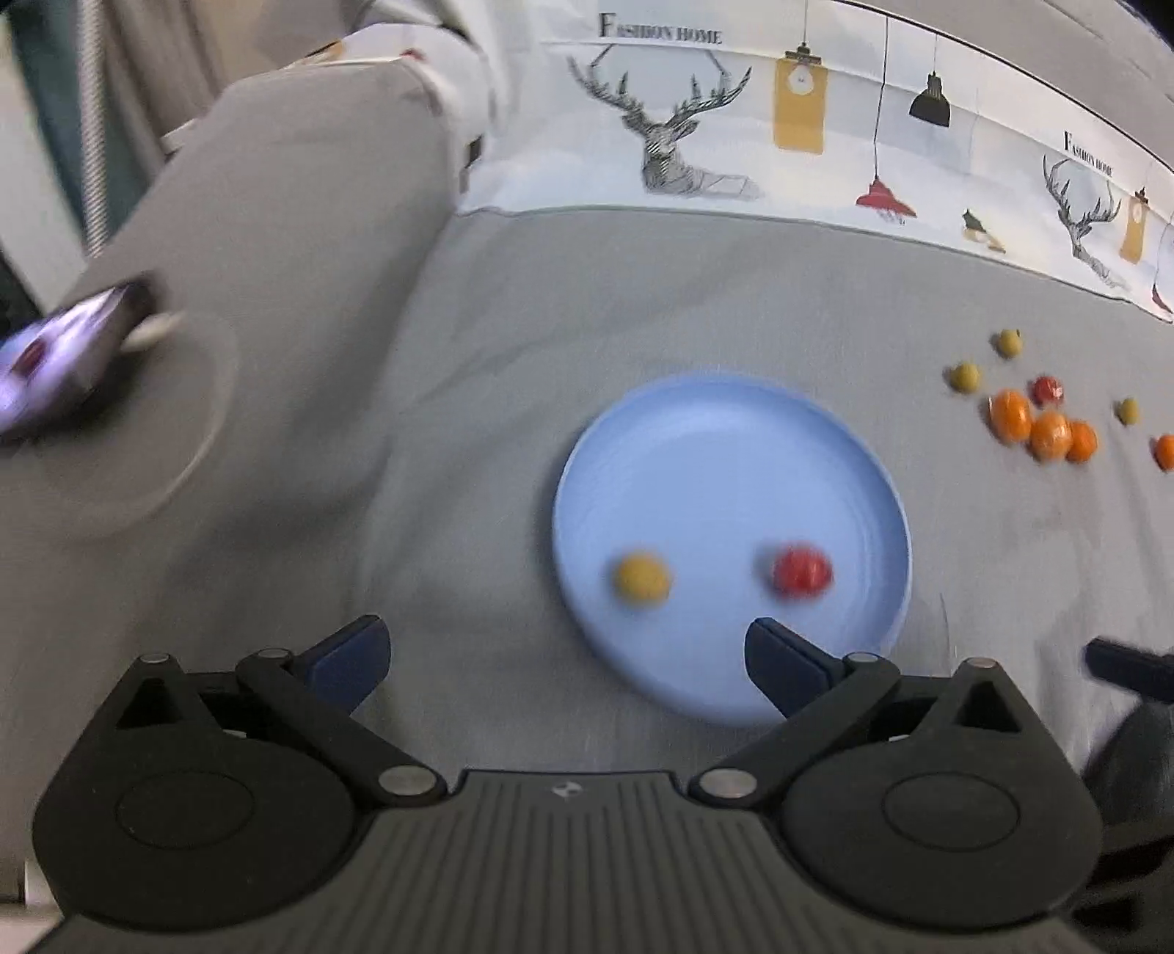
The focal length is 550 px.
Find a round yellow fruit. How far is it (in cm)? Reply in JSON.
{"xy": [642, 577], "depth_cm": 26.3}
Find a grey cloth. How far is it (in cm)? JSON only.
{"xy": [283, 230], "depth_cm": 22.4}
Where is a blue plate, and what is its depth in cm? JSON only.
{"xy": [706, 472], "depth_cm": 31.1}
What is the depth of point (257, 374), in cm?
19.0
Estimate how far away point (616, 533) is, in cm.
29.0
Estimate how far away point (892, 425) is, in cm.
33.2
